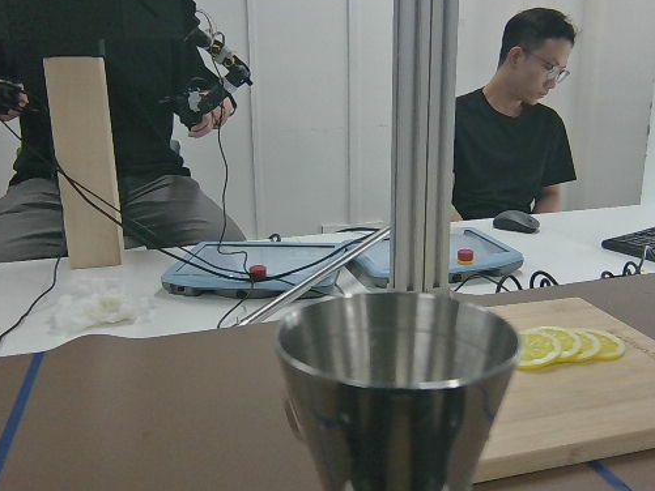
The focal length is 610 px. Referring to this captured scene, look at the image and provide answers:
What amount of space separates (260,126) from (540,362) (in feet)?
6.963

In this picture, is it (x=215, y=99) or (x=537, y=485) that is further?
(x=215, y=99)

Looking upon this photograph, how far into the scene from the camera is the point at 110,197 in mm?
1172

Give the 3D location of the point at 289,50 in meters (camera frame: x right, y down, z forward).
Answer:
(-0.154, -0.795, 2.449)

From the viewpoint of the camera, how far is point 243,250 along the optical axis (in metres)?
1.165

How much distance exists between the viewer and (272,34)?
241.3 cm

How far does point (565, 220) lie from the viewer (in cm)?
146.9

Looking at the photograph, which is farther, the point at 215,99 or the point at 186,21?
the point at 215,99

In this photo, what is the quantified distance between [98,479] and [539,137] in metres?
1.744

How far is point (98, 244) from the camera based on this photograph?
3.861 ft

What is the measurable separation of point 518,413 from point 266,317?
49.7 cm

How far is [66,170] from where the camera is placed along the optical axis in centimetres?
113.7

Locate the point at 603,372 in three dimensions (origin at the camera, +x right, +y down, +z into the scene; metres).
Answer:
(0.233, 0.108, 0.511)

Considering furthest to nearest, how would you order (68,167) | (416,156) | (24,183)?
(24,183)
(68,167)
(416,156)

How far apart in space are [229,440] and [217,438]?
10 mm

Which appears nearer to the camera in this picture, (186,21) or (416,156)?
(416,156)

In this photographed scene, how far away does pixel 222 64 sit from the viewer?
3.898ft

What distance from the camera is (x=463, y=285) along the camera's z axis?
3.429 ft

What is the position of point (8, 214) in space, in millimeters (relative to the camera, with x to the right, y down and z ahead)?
(-702, -68, 1354)

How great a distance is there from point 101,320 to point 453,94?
61.2 centimetres

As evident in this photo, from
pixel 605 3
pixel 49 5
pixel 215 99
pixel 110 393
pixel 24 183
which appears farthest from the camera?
pixel 605 3

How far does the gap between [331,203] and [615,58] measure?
128.6 centimetres

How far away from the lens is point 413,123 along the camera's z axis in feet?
2.026
